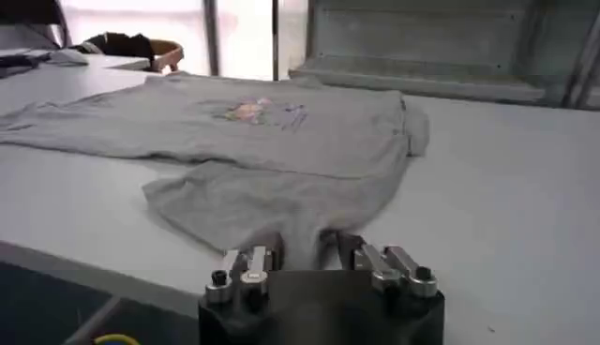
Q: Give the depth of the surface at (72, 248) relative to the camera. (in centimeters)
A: 22.1 centimeters
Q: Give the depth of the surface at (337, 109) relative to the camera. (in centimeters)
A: 53.8 centimeters
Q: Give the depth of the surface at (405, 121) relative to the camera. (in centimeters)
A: 48.8 centimeters
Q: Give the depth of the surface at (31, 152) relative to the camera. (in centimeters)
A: 36.5 centimeters
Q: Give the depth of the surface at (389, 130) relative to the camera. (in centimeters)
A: 44.1 centimeters
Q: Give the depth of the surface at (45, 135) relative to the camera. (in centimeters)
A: 39.9 centimeters
